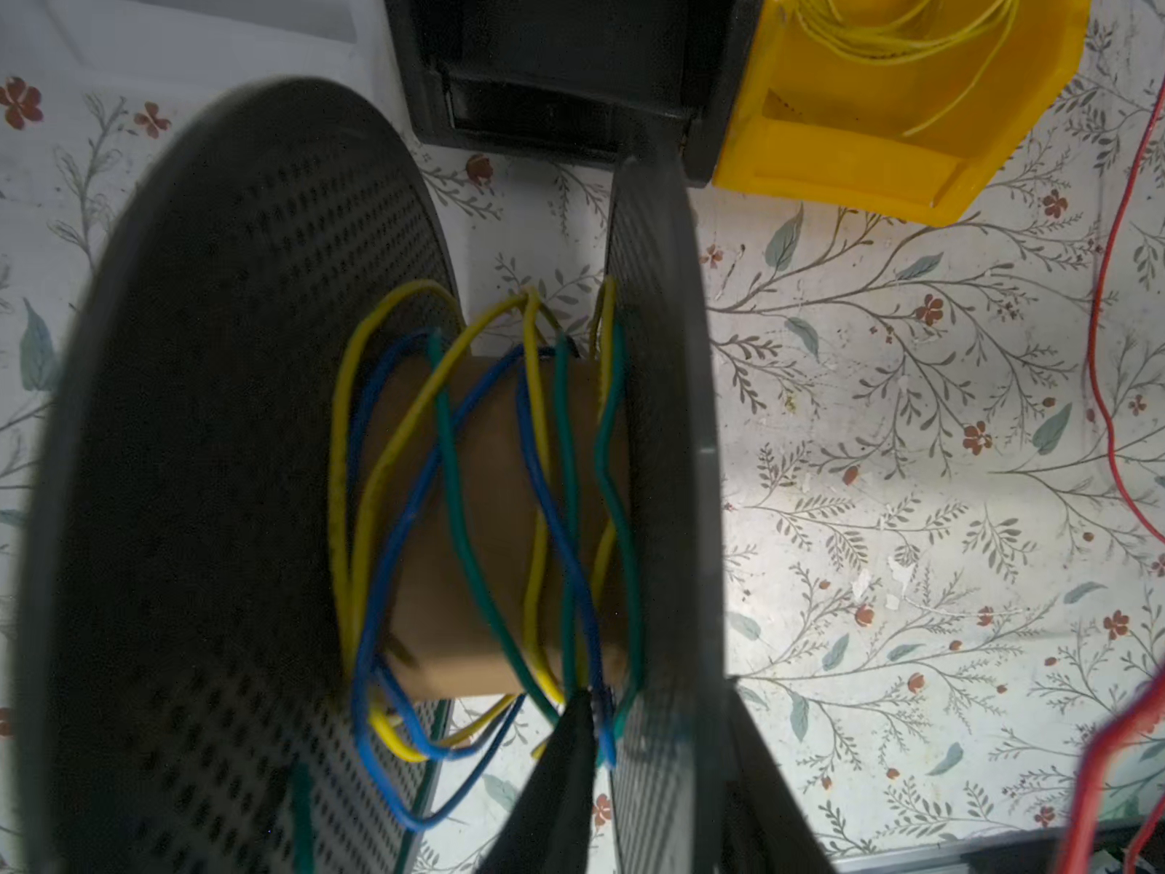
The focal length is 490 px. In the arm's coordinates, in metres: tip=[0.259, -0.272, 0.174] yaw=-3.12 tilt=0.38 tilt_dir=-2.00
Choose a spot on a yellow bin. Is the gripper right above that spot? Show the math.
Yellow bin: at (866, 159)
Spot straight below the gripper: (591, 504)
Error right in the picture ≈ 0.116 m
Error up in the picture ≈ 0.148 m
Picture right, in the arm's axes = (cos(yaw), sin(yaw)) = (cos(-3.12), sin(-3.12)) = (-1.000, -0.022)
Picture up, in the arm's axes = (-sin(yaw), cos(yaw)) = (0.022, -1.000)
Move = error right × picture right + error up × picture up = 0.116 × (-1.000, -0.022) + 0.148 × (0.022, -1.000) = (-0.113, -0.151) m
Target = tip + move = (0.259, -0.272) + (-0.113, -0.151) = (0.146, -0.423) m
Distance to move = √((-0.113)² + (-0.151)²) = 0.189 m
Lined up (within 0.02 m)? 0.189 ≥ 0.02, so no
